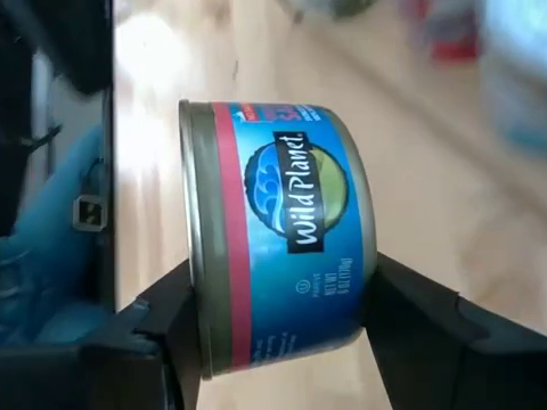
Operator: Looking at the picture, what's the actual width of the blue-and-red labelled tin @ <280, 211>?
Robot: Approximately 44 millimeters.
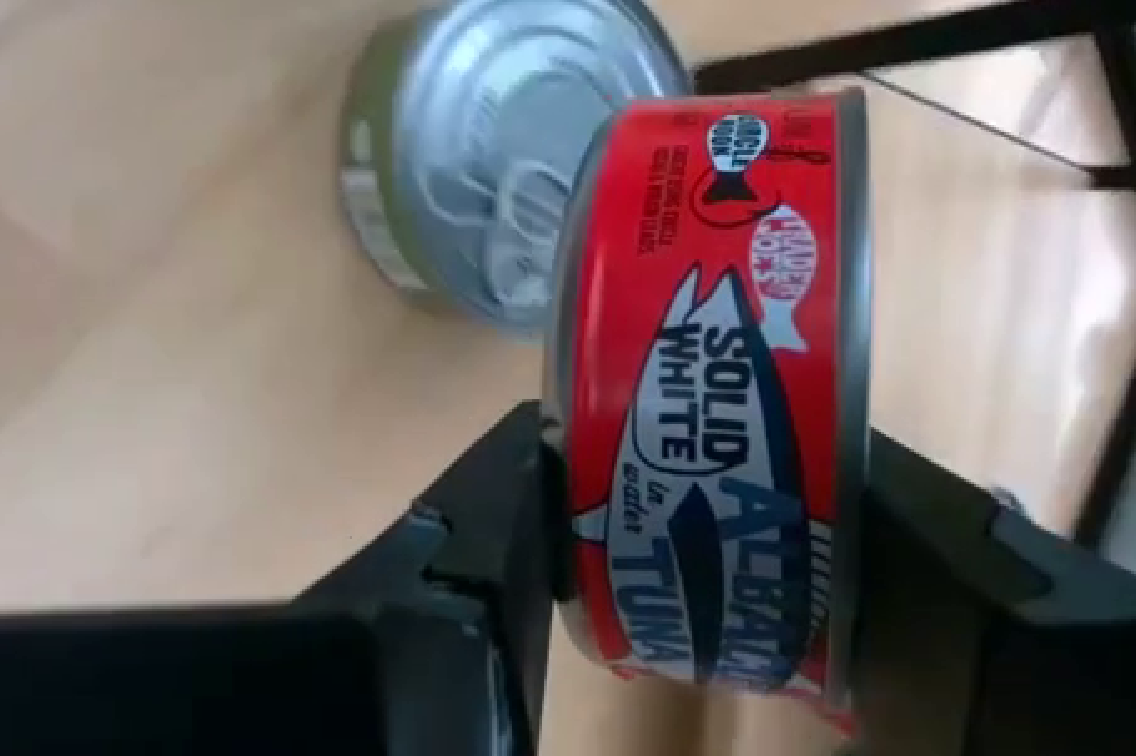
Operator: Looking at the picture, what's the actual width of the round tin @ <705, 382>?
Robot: Approximately 34 millimeters.
